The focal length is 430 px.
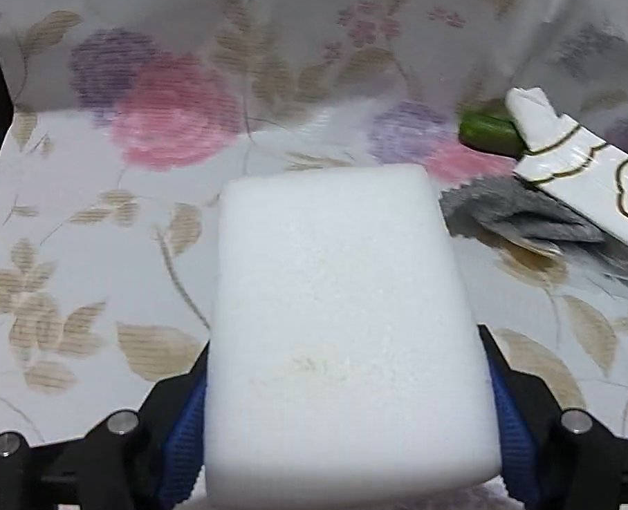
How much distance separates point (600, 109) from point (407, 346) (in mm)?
388

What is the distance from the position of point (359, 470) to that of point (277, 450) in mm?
17

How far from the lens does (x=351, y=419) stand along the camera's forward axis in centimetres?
8.6

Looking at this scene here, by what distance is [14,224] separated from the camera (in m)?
0.24

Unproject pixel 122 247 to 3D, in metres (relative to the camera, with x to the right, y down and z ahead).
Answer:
(-0.116, -0.004, 0.239)

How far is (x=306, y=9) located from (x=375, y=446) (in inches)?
11.17

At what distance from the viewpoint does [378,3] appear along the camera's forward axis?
0.892 feet

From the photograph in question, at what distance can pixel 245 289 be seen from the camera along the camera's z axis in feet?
0.35

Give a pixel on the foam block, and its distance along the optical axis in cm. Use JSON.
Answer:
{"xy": [344, 336], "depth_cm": 9.9}

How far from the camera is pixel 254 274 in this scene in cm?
11.1

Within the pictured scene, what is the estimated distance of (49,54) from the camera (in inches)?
10.23

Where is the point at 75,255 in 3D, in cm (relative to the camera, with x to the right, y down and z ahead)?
(-14.6, 0.2, 23.1)

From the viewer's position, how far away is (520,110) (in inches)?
12.22

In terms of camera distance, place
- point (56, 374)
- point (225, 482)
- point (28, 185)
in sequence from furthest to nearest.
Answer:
point (28, 185), point (56, 374), point (225, 482)

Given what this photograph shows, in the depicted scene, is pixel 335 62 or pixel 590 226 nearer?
pixel 590 226

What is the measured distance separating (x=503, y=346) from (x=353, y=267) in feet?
0.40

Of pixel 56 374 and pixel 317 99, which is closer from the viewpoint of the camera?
pixel 56 374

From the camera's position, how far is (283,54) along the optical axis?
29.1cm
